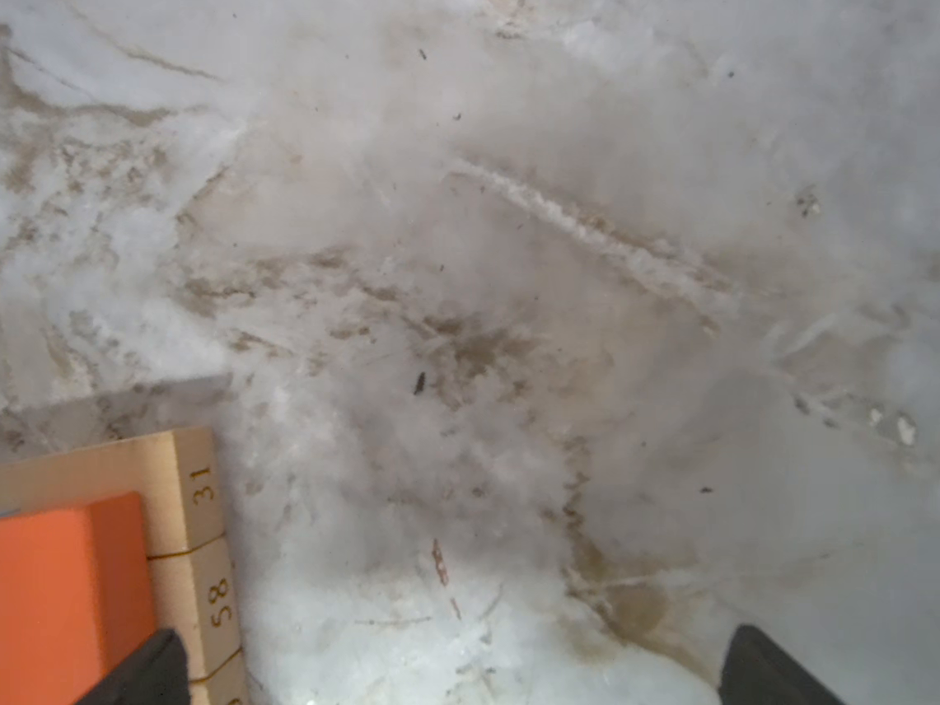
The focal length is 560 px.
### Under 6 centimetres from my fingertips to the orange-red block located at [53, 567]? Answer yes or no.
no

